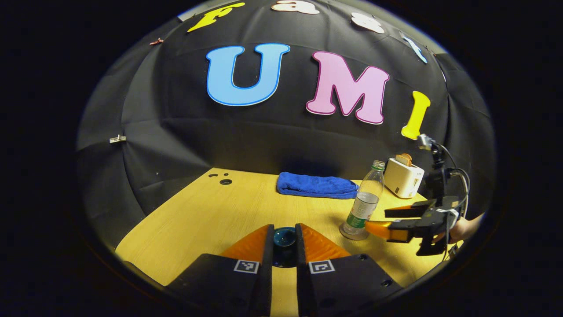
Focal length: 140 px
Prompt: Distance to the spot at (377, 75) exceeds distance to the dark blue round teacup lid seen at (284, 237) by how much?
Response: 29.2 cm

